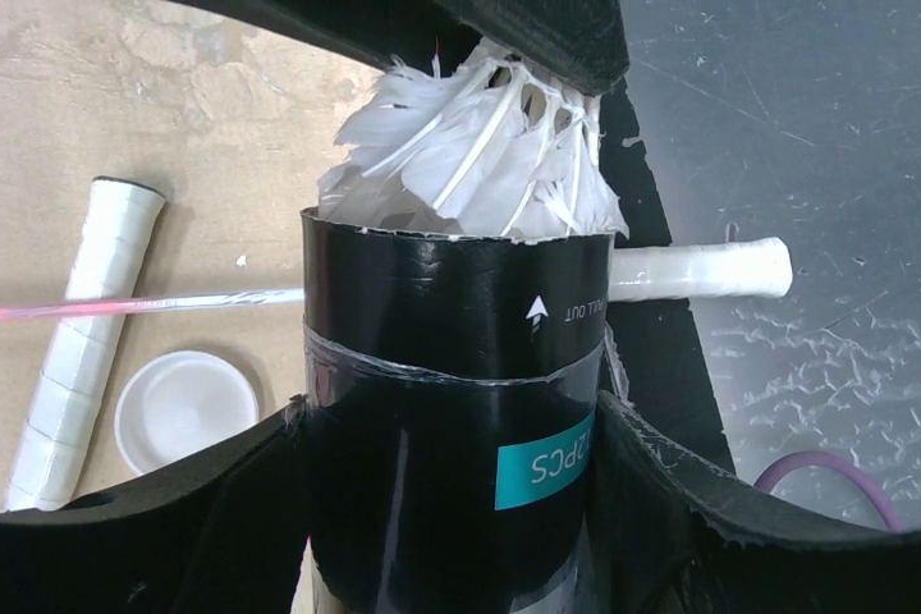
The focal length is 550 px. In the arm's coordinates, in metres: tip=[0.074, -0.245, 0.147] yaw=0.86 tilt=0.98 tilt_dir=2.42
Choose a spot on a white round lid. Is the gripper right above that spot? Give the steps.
White round lid: pixel (184, 409)
Going straight down, the gripper lands at: (465, 405)
Offset right in the image ≈ -0.141 m
Offset up in the image ≈ -0.004 m
Image right, in the arm's axes = (cos(yaw), sin(yaw)) = (cos(0.86), sin(0.86)) = (0.652, 0.758)
Image up, in the arm's axes = (-sin(yaw), cos(yaw)) = (-0.758, 0.652)
Move = offset right · image right + offset up · image up = -0.141 · (0.652, 0.758) + (-0.004) · (-0.758, 0.652) = (-0.089, -0.109) m
Target = tip + move = (0.074, -0.245) + (-0.089, -0.109) = (-0.015, -0.354) m
Length of the move = √((-0.089)² + (-0.109)²) = 0.141 m
Lined up (within 0.02 m)? 0.141 ≥ 0.02, so no
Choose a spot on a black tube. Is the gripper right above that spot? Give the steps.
Black tube: pixel (454, 371)
Going straight down, the gripper lands at: (465, 405)
Offset right in the image ≈ 0.000 m
Offset up in the image ≈ 0.006 m
Image right, in the arm's axes = (cos(yaw), sin(yaw)) = (cos(0.86), sin(0.86)) = (0.652, 0.758)
Image up, in the arm's axes = (-sin(yaw), cos(yaw)) = (-0.758, 0.652)
Move = offset right · image right + offset up · image up = 0.000 · (0.652, 0.758) + 0.006 · (-0.758, 0.652) = (-0.005, 0.004) m
Target = tip + move = (0.074, -0.245) + (-0.005, 0.004) = (0.069, -0.241) m
Length of the move = √((-0.005)² + 0.004²) = 0.006 m
Lined up (within 0.02 m)? 0.006 < 0.02, so yes
